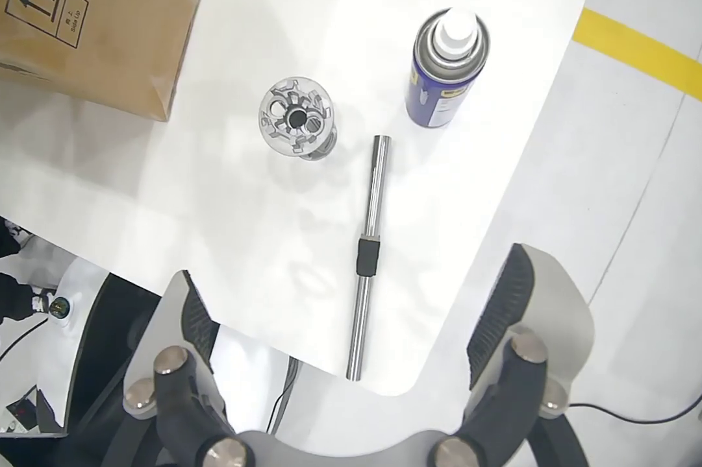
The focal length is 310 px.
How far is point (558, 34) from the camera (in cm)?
26.1
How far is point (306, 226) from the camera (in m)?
0.301
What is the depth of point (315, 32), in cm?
28.3
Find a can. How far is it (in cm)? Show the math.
Position in the image: (447, 69)
Edges: (412, 48), (472, 85)
Size in the image = √((472 - 412)² + (85 - 48)²) = 70 px
Real size ≈ 4.4 cm
Distance = focal length · real size / size in the image = 310 · 4.4 / 70 = 19.5 cm
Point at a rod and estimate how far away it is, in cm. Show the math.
Position in the image: (371, 230)
Edges: (356, 381), (379, 135)
Size in the image = √((379 - 356)² + (381 - 135)²) = 247 px
Real size ≈ 22.9 cm
Distance = focal length · real size / size in the image = 310 · 22.9 / 247 = 28.7 cm
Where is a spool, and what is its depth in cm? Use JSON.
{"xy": [295, 117], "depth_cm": 23.2}
